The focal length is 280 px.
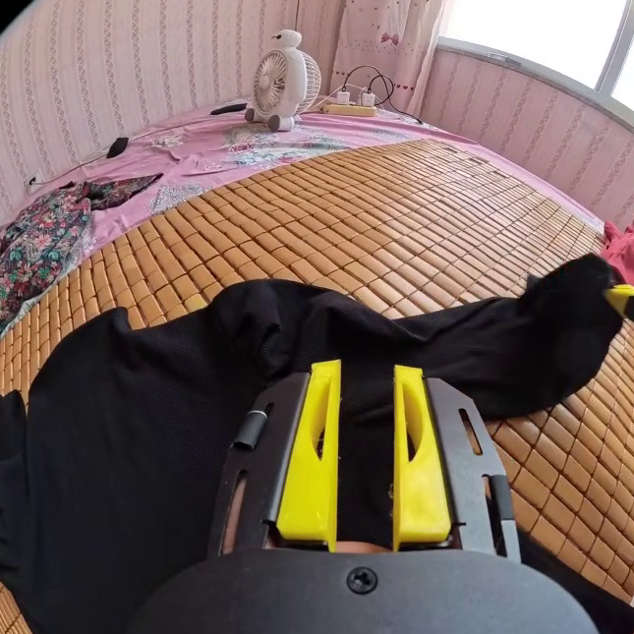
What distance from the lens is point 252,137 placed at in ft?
2.44

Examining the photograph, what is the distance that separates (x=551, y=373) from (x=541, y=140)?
1459 millimetres

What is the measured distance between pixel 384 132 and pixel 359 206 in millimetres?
550

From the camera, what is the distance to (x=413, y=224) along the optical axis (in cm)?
41.1

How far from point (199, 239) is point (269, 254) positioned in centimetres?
12.5

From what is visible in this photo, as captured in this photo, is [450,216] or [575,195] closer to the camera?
[450,216]

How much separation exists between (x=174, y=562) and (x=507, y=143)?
178.8 cm

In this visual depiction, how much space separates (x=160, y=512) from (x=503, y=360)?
34.3cm

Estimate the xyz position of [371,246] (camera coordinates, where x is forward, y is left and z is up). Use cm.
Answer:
(37.4, -7.2, 9.9)

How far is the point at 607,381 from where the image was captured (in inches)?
8.52

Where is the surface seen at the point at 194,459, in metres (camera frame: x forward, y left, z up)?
(0.202, 0.108, -0.112)

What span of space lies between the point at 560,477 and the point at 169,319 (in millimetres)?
448

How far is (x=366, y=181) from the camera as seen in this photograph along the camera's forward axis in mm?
513

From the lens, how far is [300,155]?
61.1 centimetres

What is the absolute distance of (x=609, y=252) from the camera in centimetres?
35.5

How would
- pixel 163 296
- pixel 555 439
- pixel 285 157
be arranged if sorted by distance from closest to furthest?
pixel 555 439
pixel 163 296
pixel 285 157

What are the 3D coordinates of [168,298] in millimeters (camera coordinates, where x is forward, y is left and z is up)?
(328, 186, 28)

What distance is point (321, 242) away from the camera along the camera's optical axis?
38.1cm

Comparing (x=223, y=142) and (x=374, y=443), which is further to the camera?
(x=223, y=142)

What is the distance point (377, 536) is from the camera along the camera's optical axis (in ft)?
0.50

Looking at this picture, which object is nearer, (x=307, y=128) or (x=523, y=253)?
(x=523, y=253)

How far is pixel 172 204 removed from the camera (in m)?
0.49

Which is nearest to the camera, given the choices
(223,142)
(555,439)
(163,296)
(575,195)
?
(555,439)
